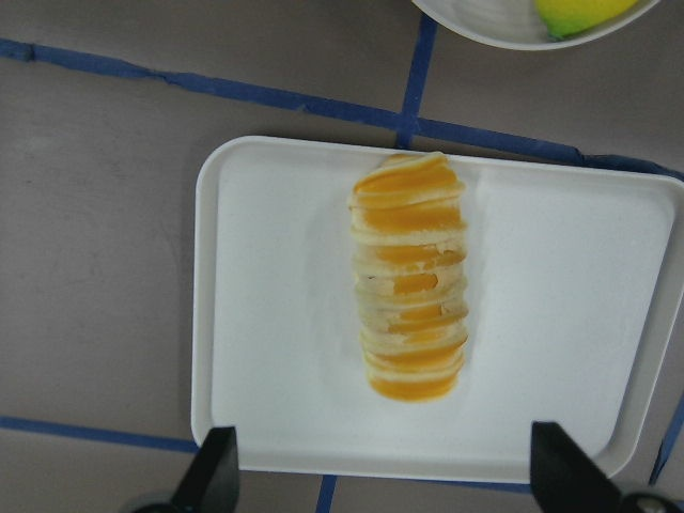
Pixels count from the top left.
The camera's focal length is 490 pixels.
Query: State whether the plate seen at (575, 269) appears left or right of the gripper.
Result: Right.
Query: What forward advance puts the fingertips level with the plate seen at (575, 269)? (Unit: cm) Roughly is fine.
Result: 16 centimetres.
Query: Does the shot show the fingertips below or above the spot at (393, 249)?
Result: Below.
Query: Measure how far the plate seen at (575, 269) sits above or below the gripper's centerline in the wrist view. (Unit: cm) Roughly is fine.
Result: Up: 4 centimetres.
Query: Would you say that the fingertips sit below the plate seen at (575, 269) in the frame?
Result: Yes.
